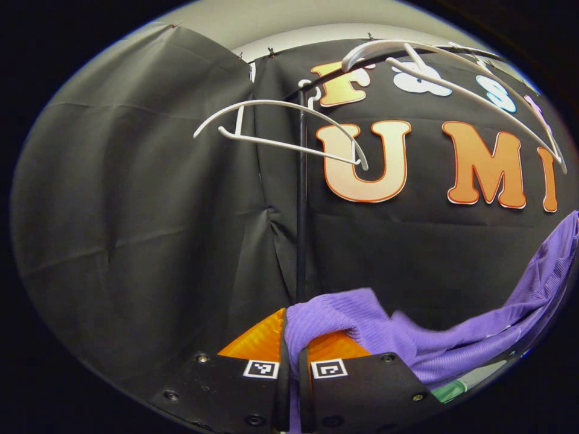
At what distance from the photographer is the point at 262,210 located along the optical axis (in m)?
0.746

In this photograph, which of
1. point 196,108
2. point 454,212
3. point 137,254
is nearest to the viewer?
point 137,254

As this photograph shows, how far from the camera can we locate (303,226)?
345mm

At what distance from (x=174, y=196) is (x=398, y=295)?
0.820 m

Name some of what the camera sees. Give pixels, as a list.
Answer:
- white hanger (472, 90)
- purple ribbed garment (453, 349)

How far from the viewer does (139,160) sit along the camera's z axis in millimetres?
366

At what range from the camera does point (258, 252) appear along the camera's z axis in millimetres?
693

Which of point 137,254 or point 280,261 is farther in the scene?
point 280,261

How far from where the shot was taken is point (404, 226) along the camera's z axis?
0.549m

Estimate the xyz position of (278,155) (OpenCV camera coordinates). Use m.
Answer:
(-0.045, -0.292, 0.764)

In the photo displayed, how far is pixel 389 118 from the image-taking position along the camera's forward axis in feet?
1.695

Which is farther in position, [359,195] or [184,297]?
[359,195]

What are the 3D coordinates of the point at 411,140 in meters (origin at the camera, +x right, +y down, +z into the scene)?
(0.395, -0.289, 0.493)

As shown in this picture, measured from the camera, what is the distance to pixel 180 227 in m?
0.478

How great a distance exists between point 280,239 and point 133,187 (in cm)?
56.4

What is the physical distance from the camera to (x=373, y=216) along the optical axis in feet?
1.998

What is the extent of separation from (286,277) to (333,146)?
60.3cm

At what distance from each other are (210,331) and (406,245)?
0.725 meters
